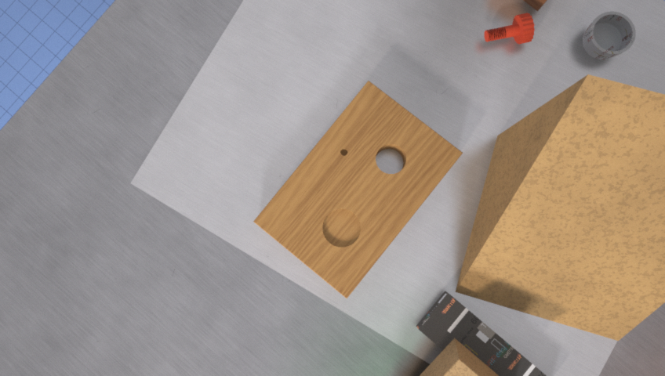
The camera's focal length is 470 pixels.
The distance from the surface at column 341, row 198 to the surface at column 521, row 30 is 20.7 cm.
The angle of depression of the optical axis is 84 degrees.
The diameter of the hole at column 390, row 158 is 2.5 cm.
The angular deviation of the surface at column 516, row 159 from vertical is 0 degrees.
